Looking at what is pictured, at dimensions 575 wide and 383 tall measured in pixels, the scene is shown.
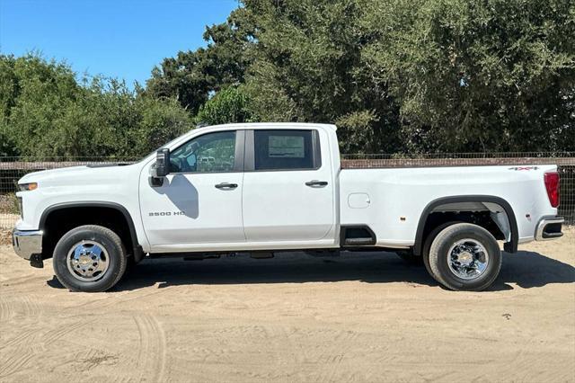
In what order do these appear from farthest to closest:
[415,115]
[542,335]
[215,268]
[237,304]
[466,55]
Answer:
[415,115] → [466,55] → [215,268] → [237,304] → [542,335]

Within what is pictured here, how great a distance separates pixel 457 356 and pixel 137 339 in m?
2.84

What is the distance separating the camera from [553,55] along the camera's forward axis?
10180 mm

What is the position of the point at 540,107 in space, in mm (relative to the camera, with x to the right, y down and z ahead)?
(5864, -1948, 12328)

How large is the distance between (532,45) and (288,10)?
6.63 meters

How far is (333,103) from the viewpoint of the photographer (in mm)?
14008

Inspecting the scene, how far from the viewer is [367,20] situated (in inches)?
492

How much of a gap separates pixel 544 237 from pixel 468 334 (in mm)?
2096

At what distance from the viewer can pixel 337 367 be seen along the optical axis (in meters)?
4.26

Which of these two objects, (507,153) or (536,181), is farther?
(507,153)

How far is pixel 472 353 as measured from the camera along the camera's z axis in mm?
4547

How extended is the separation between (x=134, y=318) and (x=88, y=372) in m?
1.28

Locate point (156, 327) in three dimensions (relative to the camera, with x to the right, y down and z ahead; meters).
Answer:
(-1.28, 1.33, 5.20)

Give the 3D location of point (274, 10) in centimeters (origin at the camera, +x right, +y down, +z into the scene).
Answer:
(-36, -503, 1478)

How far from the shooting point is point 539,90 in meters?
11.1

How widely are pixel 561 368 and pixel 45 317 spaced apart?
193 inches

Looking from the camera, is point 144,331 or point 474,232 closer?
point 144,331

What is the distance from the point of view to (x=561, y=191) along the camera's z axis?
11.4 meters

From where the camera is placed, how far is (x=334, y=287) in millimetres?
6656

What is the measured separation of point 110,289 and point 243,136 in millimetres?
2471

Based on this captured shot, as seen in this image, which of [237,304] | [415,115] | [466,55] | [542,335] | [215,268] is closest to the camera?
[542,335]

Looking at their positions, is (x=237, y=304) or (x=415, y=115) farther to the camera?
(x=415, y=115)

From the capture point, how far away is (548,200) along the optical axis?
6375 mm
